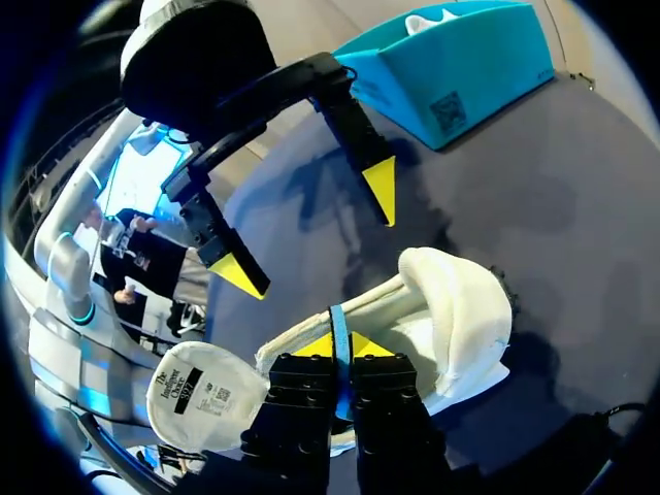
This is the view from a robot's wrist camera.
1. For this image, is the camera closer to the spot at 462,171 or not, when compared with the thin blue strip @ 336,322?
no
